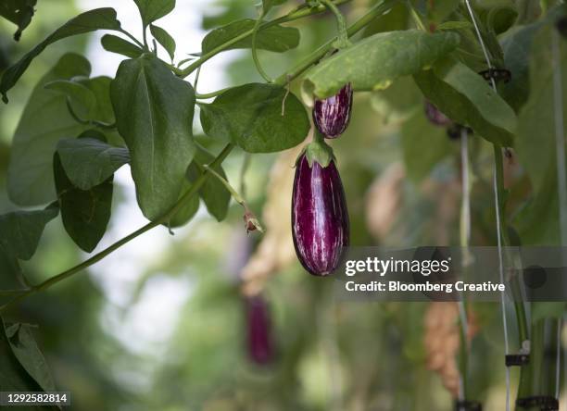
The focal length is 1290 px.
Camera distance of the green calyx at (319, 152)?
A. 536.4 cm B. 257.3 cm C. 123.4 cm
C. 123.4 cm

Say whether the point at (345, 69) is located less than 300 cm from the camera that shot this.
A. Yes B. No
A. Yes

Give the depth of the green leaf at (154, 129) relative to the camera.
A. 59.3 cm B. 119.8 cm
B. 119.8 cm

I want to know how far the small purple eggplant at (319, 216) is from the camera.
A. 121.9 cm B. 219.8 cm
A. 121.9 cm

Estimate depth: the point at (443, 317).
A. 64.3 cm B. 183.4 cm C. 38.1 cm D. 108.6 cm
B. 183.4 cm

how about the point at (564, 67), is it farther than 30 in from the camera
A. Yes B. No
A. Yes

